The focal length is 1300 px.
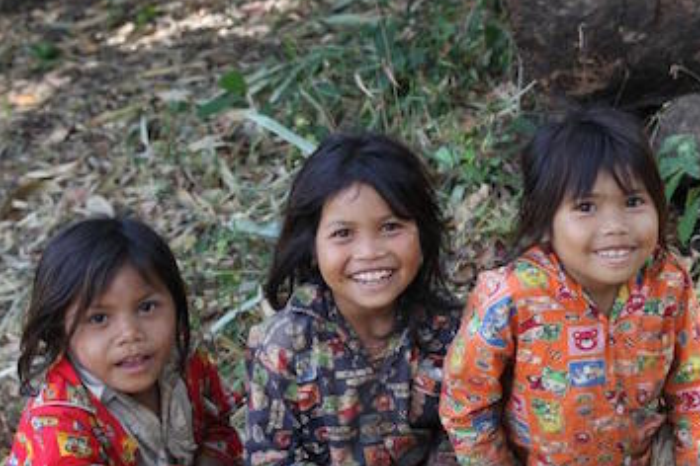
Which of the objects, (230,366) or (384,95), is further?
(384,95)

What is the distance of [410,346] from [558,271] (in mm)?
372

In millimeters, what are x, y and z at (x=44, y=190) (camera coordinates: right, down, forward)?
(-1148, -159, 5147)

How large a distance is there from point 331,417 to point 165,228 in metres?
2.00

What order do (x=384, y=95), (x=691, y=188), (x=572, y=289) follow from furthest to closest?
(x=384, y=95) > (x=691, y=188) > (x=572, y=289)

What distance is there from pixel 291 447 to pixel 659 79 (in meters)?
1.79

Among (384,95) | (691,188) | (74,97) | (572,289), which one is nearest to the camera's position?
(572,289)

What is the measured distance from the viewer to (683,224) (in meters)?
3.59

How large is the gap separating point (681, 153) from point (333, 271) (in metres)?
1.35

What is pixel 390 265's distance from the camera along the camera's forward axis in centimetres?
261

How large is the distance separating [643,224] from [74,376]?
1177 mm

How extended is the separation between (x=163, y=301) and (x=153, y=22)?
365 cm

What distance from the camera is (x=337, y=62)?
5023mm

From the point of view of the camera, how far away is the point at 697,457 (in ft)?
8.75

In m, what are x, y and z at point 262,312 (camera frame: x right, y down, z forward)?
(-0.26, 0.24, 3.96)

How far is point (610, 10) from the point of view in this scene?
3751 mm

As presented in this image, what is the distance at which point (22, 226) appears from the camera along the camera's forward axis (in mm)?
4970

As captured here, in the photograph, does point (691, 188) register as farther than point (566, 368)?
Yes

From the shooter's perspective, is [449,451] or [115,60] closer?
[449,451]

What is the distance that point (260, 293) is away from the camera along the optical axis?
3.99m

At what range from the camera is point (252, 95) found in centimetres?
509

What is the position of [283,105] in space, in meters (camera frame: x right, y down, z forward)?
(-0.24, -0.47, 4.92)

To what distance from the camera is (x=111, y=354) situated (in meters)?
2.65
